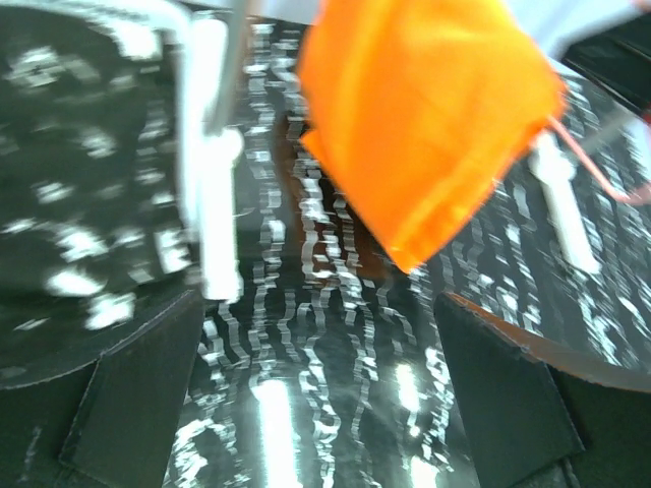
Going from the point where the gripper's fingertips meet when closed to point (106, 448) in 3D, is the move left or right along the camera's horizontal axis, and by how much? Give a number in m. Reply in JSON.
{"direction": "left", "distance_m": 0.043}

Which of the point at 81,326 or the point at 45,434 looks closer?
the point at 45,434

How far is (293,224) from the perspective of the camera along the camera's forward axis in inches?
19.44

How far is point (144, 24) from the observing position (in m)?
0.415

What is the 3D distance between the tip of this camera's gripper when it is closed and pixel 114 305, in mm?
207

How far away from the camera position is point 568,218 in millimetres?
637

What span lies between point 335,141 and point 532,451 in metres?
0.400

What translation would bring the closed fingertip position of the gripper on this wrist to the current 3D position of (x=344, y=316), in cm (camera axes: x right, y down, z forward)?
(2.3, 6.4, 32.9)

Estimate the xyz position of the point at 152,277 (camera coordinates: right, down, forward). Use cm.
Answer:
(-13.1, 2.2, 29.5)

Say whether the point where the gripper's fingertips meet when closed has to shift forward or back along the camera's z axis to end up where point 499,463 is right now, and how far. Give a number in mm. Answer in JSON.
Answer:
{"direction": "back", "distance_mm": 52}

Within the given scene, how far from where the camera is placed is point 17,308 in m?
0.268

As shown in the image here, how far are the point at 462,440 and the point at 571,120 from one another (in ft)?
2.070

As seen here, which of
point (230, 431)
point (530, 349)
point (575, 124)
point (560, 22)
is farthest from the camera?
point (575, 124)

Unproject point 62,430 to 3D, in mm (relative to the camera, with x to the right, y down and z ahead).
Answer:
(-45, 31, 67)

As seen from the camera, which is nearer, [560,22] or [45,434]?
[45,434]

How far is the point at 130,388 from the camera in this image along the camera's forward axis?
9.0cm

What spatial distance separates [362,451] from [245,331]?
0.185 m

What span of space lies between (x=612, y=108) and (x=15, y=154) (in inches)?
39.60

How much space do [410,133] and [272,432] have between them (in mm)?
331

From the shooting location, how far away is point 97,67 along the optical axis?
0.348m

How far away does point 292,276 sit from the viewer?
0.473 m

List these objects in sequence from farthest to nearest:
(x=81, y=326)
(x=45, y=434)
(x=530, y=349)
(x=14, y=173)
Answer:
1. (x=14, y=173)
2. (x=81, y=326)
3. (x=530, y=349)
4. (x=45, y=434)

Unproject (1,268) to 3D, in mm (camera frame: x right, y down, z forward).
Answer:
(-216, 14, 260)

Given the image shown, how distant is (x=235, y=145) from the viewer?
0.494m

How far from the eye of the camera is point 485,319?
4.36 inches

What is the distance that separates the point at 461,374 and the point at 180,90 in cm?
37.7

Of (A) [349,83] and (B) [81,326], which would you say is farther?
(A) [349,83]
